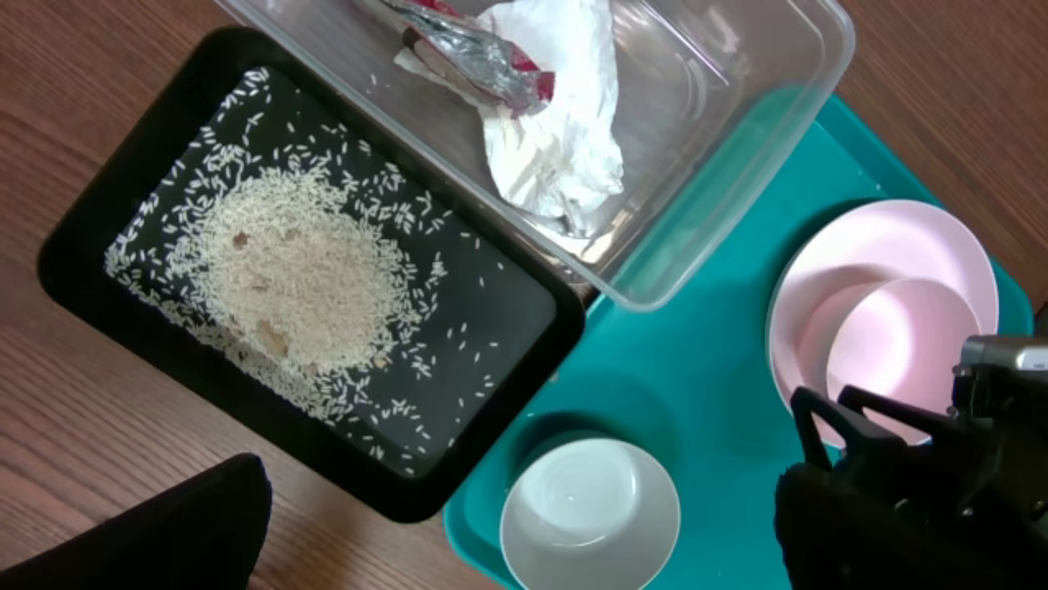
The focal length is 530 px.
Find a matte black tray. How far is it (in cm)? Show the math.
Pixel: (500, 304)
Edges: (125, 139), (499, 435)
Size in pixels = √((499 − 125)² + (435 − 139)²) = 477 px
Physical size ≈ 29.7 cm
Depth = focal length × physical size / size in pixels = 530 × 29.7 / 477 = 33.0 cm
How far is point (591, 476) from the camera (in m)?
0.386
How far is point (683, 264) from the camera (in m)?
0.271
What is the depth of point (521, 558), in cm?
35.5
